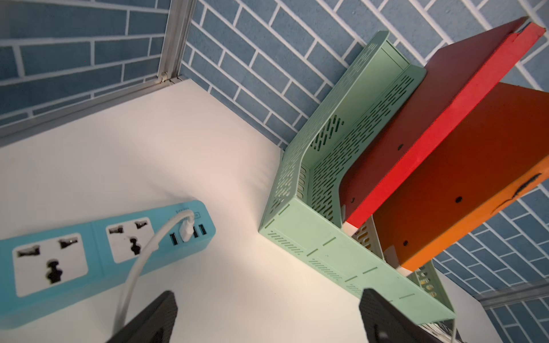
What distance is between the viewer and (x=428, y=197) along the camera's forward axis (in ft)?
0.884

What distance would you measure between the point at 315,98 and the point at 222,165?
0.255 m

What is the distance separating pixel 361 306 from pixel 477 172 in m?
0.231

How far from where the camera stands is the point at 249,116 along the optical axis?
48.2 centimetres

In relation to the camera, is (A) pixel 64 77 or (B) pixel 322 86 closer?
(A) pixel 64 77

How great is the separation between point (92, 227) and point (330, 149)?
1.383 ft

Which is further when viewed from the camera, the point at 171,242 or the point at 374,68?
the point at 374,68

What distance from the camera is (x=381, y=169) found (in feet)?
0.760

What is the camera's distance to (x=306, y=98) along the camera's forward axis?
0.434m

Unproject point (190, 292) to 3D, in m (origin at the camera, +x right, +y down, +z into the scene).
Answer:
(-0.081, 0.105, 0.198)

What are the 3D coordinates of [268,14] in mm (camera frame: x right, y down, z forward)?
(-1, -307, 372)

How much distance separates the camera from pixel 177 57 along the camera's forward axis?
43.4cm

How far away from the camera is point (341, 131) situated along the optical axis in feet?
1.382

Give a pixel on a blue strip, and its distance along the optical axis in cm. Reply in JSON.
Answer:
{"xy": [96, 252], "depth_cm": 15.5}

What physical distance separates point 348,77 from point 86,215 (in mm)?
404

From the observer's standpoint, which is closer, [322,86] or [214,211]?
[214,211]

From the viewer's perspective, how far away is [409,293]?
28.7 cm

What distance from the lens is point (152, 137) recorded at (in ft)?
0.958
